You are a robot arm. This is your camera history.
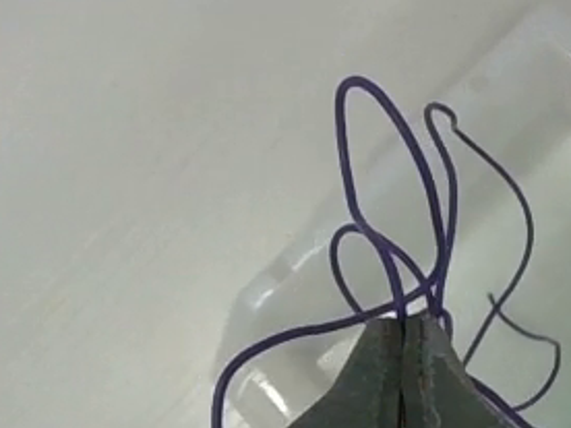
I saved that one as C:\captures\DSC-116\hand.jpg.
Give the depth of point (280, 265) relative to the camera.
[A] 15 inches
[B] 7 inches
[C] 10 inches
A

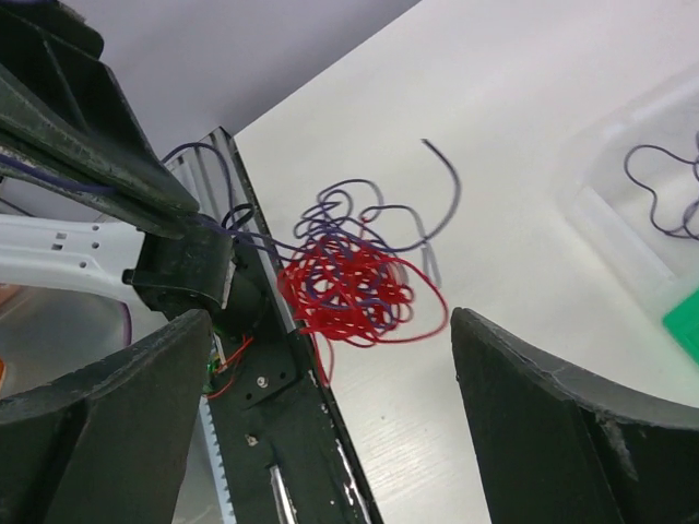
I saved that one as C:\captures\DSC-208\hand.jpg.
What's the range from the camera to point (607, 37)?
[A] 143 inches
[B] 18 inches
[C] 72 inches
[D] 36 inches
B

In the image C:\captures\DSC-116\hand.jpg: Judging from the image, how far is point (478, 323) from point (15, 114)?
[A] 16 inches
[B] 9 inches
B

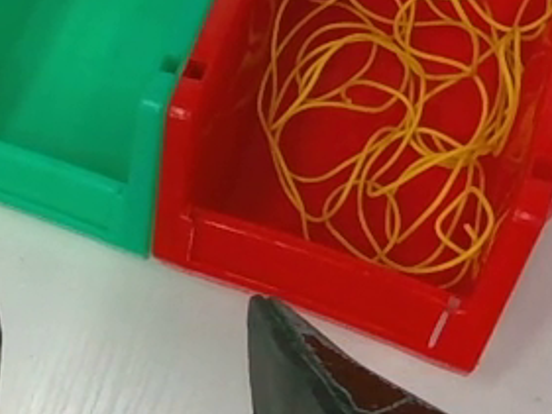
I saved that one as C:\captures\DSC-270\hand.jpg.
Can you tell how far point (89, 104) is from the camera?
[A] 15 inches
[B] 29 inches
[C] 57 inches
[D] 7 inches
A

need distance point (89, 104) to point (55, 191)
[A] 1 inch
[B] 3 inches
B

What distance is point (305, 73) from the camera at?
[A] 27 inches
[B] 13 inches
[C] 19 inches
B

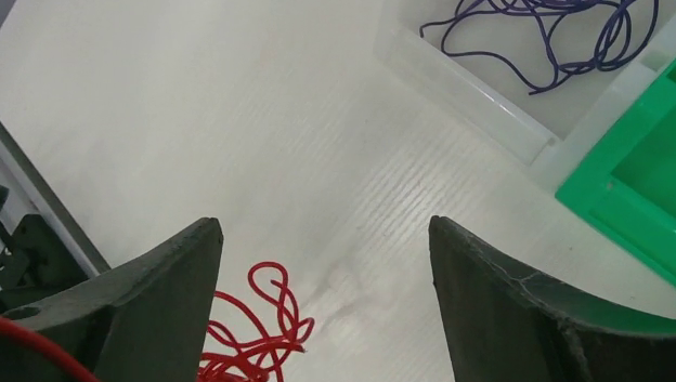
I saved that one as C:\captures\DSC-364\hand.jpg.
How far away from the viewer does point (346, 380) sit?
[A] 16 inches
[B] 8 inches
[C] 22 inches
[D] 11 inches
D

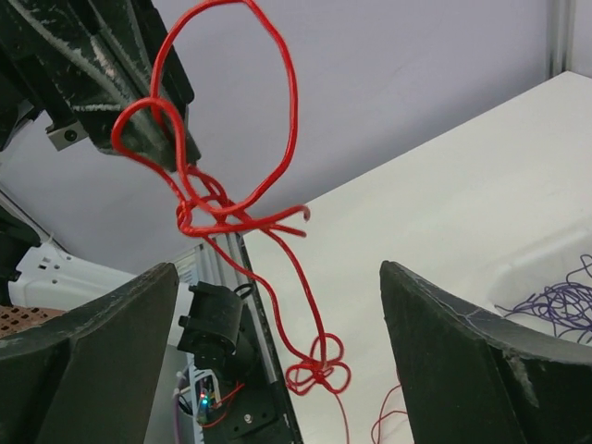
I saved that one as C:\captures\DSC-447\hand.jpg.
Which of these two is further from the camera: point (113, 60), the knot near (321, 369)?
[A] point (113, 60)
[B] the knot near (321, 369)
B

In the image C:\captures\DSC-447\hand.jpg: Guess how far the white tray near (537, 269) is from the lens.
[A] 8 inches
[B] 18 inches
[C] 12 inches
B

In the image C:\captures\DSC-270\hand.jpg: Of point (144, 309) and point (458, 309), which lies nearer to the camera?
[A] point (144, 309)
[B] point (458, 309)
B

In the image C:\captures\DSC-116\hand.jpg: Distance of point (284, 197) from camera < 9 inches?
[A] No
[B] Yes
A

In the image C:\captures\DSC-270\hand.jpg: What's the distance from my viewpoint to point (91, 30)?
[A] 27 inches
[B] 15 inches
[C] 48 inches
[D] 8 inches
B

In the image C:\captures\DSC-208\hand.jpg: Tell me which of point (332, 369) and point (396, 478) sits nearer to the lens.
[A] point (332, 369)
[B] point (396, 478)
B

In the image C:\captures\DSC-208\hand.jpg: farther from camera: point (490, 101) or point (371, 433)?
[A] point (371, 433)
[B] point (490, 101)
B

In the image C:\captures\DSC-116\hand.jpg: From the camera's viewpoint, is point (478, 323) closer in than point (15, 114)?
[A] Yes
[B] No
A

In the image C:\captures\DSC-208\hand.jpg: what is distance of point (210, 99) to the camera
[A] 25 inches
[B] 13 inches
A

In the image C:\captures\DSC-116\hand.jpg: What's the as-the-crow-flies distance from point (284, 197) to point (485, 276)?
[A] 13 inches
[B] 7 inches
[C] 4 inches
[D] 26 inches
C

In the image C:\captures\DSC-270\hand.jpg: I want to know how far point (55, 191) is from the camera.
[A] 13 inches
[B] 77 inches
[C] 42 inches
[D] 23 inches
A

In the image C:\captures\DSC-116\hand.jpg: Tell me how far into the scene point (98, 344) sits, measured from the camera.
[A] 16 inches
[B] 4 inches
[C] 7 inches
A

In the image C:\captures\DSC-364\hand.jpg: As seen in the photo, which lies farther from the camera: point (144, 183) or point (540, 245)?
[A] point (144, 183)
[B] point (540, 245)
A

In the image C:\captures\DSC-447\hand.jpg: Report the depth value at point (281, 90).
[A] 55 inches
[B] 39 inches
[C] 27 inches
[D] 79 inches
C

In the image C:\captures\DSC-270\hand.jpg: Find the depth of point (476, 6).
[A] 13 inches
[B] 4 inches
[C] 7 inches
A

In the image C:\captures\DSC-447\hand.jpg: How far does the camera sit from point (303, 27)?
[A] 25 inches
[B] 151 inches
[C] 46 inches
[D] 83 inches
A

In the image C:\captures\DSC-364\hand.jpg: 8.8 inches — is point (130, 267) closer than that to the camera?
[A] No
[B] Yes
B

